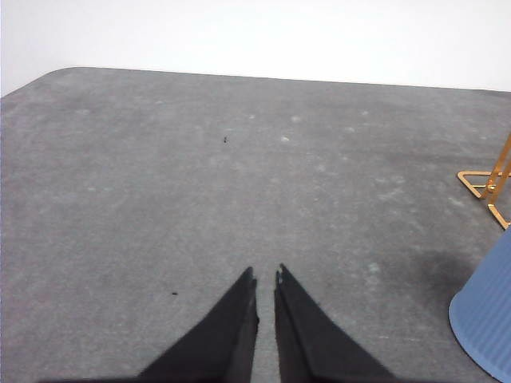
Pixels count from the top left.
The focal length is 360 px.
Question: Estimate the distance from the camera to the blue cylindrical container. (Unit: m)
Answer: 0.225 m.

